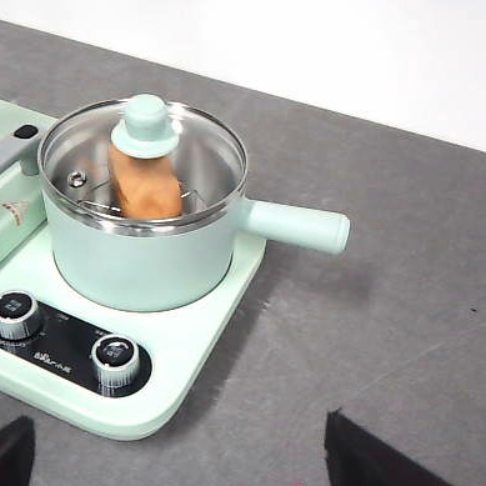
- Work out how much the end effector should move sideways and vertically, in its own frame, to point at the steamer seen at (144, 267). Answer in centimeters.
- 2.4 cm to the left; 5.2 cm down
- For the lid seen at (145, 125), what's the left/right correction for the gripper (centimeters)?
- 2.2 cm to the left
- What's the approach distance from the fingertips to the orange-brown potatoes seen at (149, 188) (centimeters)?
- 31.6 cm
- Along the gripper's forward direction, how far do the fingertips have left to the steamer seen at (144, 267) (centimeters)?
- 27.5 cm
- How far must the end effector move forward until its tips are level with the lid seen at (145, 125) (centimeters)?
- 30.3 cm
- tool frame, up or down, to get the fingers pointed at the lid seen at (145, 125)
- up
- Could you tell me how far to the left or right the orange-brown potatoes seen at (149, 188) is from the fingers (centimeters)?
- 2.1 cm to the left
